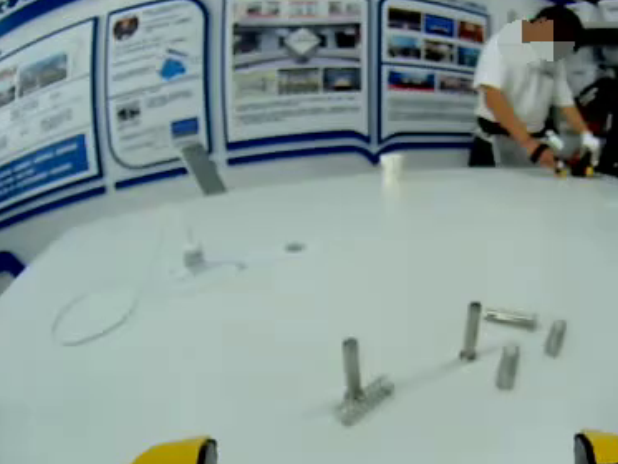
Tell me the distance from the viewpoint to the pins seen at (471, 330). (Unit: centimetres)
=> 27.1 cm.
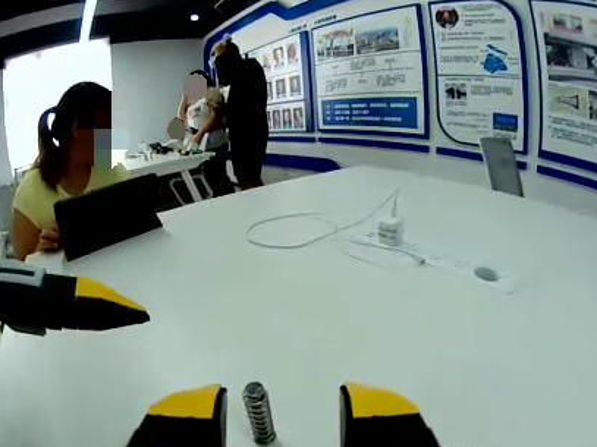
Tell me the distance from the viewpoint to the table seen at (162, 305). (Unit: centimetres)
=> 34.4 cm.
